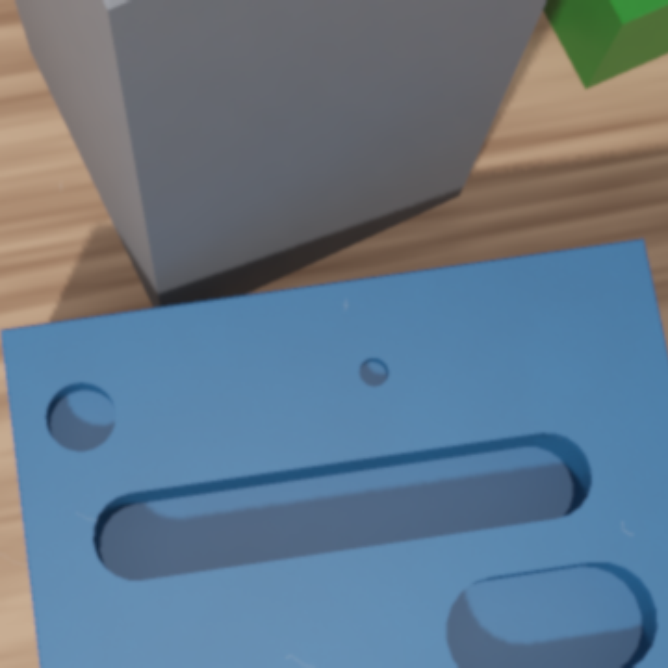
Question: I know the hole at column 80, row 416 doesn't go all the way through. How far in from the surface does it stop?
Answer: ~0.4 inches.

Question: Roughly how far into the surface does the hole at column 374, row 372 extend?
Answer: ~0.2 inches.

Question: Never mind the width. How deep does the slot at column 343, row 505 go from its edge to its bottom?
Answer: ~0.8 inches.

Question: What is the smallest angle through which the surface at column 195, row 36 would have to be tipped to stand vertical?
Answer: ~0 degrees.

